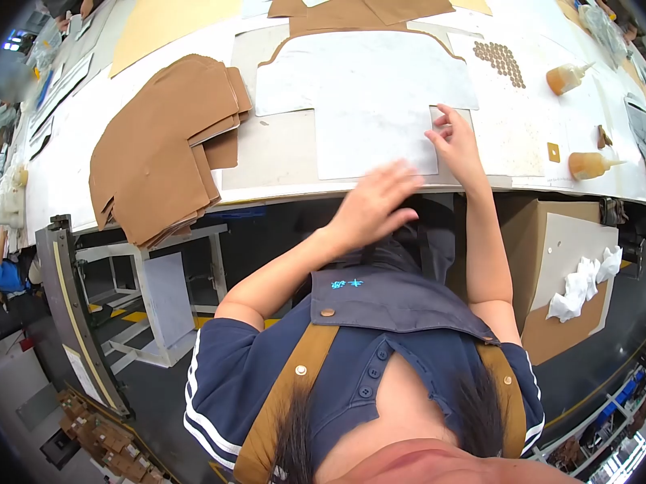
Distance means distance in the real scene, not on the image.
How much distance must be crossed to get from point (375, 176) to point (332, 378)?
273mm

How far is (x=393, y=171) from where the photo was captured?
344 millimetres

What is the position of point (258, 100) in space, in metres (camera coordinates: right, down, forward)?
(-0.121, -0.262, 0.396)

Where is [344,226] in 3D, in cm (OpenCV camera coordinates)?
(3.1, -2.1, 35.4)

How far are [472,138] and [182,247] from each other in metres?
0.88

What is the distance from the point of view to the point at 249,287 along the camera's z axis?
384 mm

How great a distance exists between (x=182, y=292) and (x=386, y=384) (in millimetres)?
783

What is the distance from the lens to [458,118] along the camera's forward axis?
0.989 feet

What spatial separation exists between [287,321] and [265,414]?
11.3cm

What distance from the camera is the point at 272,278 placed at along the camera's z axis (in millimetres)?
386

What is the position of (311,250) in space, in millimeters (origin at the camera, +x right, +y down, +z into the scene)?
(-17, 13, 377)

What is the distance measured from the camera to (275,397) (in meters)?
0.18

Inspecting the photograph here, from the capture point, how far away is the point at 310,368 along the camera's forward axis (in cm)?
20.6

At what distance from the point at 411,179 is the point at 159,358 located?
2.782ft

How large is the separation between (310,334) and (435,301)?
0.16 m

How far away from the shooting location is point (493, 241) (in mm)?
315

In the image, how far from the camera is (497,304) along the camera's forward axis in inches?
12.22

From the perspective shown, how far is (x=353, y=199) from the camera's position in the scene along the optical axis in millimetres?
356
